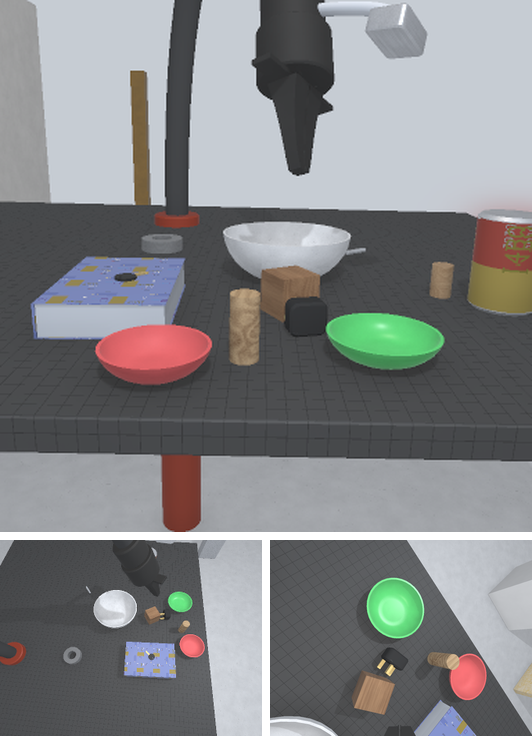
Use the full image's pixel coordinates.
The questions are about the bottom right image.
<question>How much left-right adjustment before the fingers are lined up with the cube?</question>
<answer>38 millimetres to the left</answer>
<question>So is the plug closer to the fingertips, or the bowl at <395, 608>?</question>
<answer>The plug</answer>
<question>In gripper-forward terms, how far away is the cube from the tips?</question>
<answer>About 94 millimetres</answer>
